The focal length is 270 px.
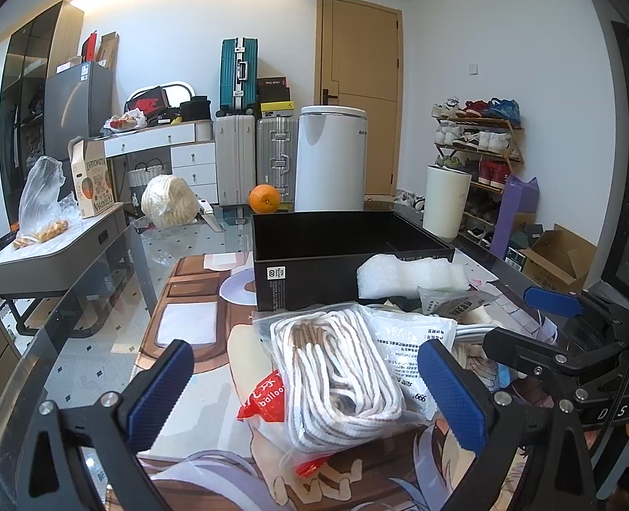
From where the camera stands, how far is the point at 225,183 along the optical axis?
74.04 inches

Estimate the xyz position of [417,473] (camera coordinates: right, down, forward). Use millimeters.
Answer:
(61, 125, 107)

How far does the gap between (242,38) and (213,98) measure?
0.539m

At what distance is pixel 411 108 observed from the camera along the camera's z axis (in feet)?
7.377

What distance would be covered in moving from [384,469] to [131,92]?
2785 mm

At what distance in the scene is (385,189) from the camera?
2.757 meters

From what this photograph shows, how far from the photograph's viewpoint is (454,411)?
0.070 m

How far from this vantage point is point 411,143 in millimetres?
2383

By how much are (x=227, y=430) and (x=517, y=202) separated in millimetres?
1589

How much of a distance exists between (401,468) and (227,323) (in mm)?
186

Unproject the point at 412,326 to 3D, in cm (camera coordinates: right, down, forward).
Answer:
(6.7, 4.8, 16.9)

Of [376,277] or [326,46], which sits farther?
[326,46]

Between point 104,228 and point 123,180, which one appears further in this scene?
point 123,180

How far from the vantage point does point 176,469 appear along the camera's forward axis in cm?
10.0

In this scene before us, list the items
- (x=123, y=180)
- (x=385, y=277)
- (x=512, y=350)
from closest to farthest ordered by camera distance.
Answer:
(x=512, y=350), (x=385, y=277), (x=123, y=180)

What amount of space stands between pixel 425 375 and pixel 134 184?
91.08 inches

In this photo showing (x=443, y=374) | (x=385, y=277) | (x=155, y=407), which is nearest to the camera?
(x=155, y=407)

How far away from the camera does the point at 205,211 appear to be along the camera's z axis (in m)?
0.533

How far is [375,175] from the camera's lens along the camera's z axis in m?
2.666

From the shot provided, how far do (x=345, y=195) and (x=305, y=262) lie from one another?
347 mm

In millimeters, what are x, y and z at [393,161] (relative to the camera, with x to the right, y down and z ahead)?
(838, -995, 2637)

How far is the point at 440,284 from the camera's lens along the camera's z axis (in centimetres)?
17.8

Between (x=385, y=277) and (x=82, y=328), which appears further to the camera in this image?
(x=82, y=328)
